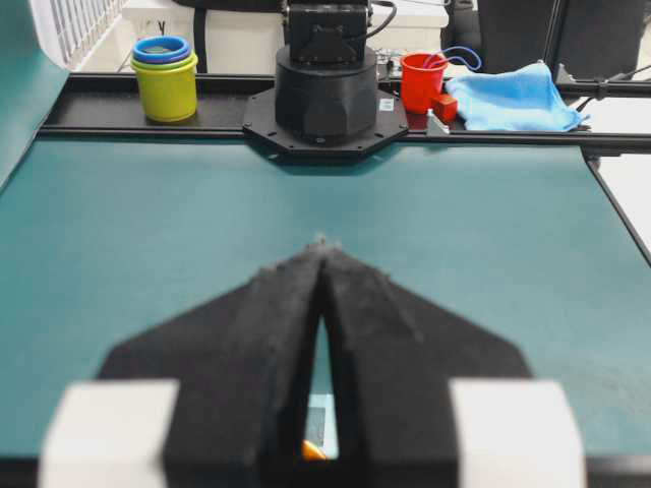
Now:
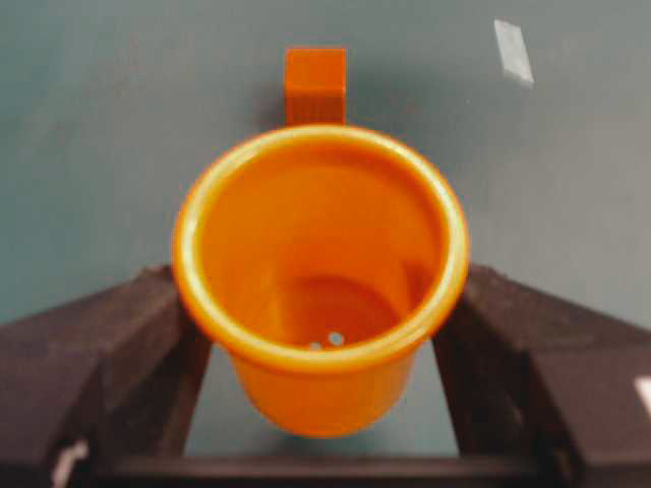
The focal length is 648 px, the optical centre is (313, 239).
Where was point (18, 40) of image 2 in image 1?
[135, 313]
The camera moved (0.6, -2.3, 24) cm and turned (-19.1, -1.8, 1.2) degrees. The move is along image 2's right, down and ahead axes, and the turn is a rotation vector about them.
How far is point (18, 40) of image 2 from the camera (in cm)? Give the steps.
Same point in image 1: (135, 313)
Lens distortion: small
With the camera's turn undone = (135, 313) rotated by (19.1, 1.8, -1.2) degrees = (153, 98)
Parallax in x = 153 - 18 = 135 px
Pixels from centre = 153 - 313 = -160 px
Depth = (focal length × move right - pixels from centre × move ahead) / parallax = (648 × 0.6 - (-160) × 24) / 135 = (388.8 - (-3840)) / 135 = 4228.8 / 135 = 31.3 cm
